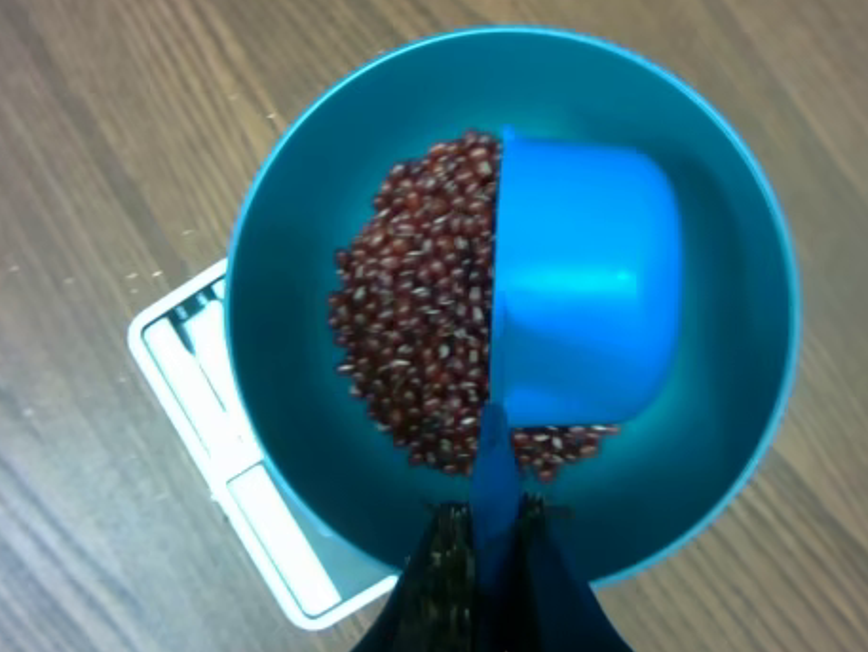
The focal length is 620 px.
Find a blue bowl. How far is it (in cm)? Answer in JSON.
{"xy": [546, 82], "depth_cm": 20.6}
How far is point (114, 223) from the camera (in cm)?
27.5
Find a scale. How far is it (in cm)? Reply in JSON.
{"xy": [321, 578], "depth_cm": 25.3}
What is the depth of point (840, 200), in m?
0.29
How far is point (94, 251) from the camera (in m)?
0.27
